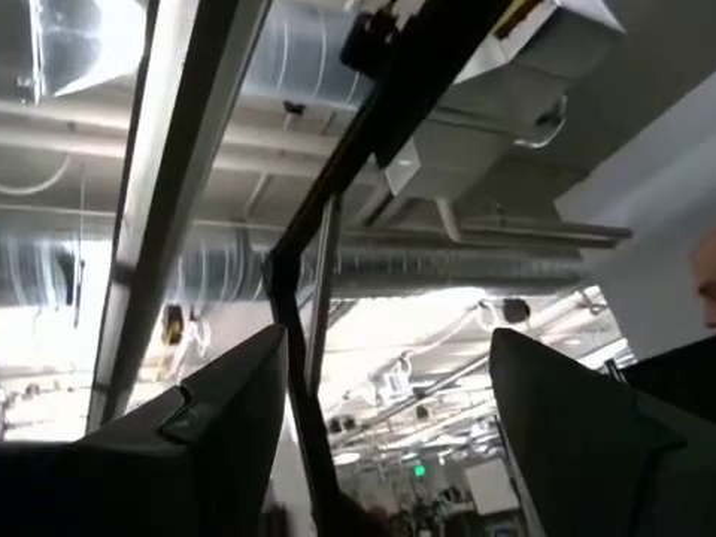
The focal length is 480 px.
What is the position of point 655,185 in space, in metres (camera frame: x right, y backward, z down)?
(1.659, -2.727, -0.462)

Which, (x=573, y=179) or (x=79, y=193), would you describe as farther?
(x=573, y=179)

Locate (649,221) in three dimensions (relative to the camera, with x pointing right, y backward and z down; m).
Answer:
(1.657, -2.779, -0.267)

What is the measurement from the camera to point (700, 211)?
2.543m

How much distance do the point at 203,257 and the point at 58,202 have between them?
66.3 centimetres

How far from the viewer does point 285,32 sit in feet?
4.796

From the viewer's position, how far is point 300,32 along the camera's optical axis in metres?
1.482

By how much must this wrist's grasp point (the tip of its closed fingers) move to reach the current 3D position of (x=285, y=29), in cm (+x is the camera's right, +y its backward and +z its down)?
(-22.7, -134.8, -74.5)

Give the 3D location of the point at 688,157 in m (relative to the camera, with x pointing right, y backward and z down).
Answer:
(1.727, -2.557, -0.581)

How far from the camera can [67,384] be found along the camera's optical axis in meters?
3.243

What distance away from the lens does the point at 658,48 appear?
7.125ft

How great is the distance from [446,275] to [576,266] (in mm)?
985

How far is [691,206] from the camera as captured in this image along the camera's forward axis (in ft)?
8.473

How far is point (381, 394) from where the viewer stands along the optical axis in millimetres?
4473

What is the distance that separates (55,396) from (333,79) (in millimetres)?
2979

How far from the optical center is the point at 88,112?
1776mm

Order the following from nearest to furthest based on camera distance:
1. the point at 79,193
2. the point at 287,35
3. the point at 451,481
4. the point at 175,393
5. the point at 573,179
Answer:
1. the point at 175,393
2. the point at 287,35
3. the point at 79,193
4. the point at 573,179
5. the point at 451,481

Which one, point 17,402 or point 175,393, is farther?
point 17,402

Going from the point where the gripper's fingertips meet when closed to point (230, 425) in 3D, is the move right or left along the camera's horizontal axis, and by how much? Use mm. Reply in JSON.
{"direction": "left", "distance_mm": 26}

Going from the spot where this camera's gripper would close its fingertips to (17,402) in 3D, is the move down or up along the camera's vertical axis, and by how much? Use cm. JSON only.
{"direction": "down", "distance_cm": 89.5}

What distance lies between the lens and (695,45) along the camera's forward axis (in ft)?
7.188

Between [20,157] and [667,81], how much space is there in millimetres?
2925

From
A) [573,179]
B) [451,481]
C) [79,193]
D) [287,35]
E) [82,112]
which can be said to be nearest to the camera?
[287,35]

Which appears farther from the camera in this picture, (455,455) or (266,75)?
(455,455)

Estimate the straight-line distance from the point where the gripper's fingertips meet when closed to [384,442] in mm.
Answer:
4546

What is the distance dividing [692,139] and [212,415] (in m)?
3.105

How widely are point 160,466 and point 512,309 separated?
3.920 metres
